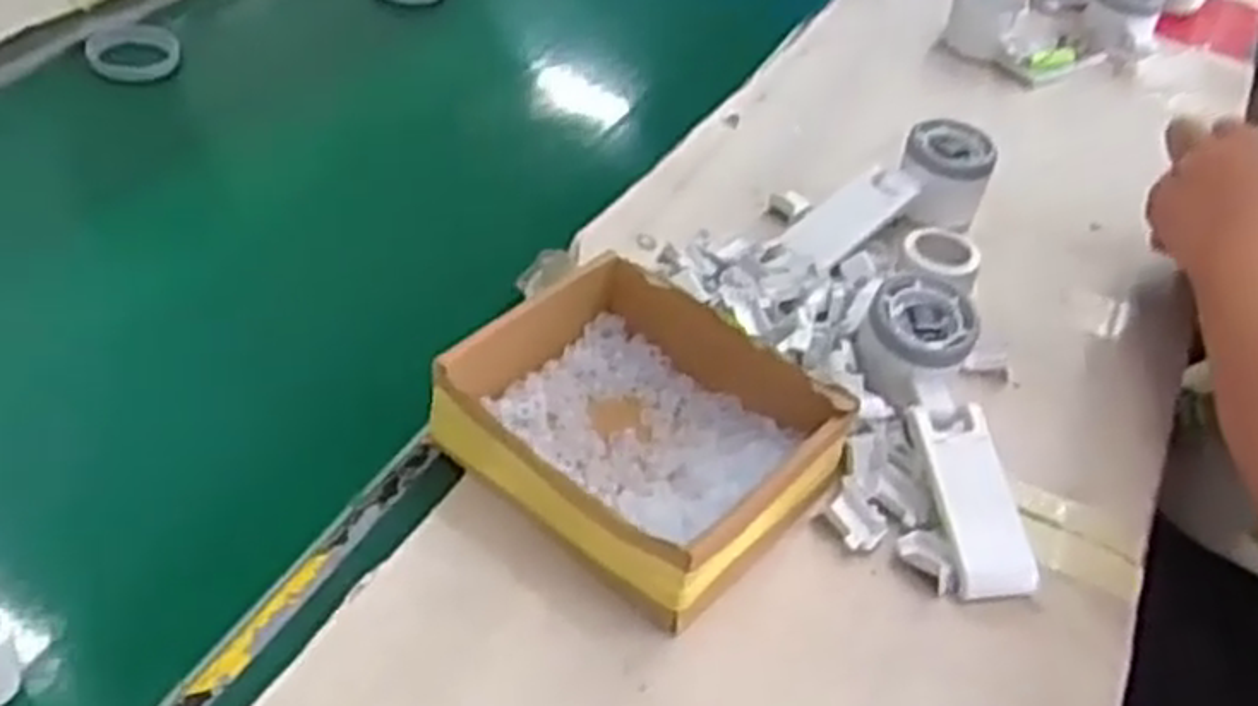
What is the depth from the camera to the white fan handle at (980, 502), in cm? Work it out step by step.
Edge pixels: (962, 406), (1017, 596)
True span across the line of sight ≈ 9.7 cm
Apparent span = √((1017 - 962)² + (596 - 406)²) = 198 px
Focal length ≈ 1210 px
Distance = focal length × true span / apparent span = 1210 × 9.7 / 198 = 59.3 cm
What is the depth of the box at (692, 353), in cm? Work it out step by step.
Edge pixels: (504, 312), (781, 530)
True span across the line of sight ≈ 17.2 cm
Apparent span = √((781 - 504)² + (530 - 312)²) = 352 px
Distance = focal length × true span / apparent span = 1210 × 17.2 / 352 = 59.1 cm
